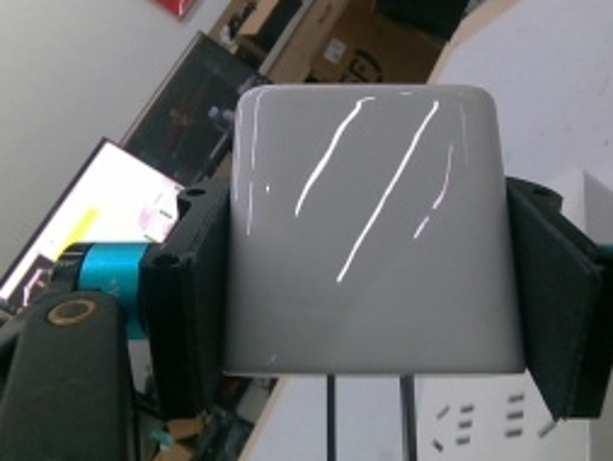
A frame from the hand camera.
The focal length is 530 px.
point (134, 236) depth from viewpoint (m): 1.73
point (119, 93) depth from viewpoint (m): 3.12
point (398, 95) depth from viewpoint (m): 0.08
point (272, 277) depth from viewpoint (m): 0.08
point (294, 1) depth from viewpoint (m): 2.98
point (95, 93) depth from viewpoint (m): 3.08
